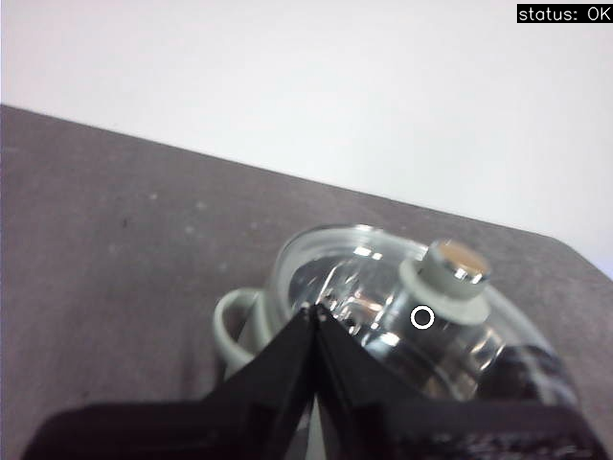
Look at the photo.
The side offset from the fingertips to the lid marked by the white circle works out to 7.5cm to the right.
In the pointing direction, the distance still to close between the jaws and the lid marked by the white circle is 14.7cm.
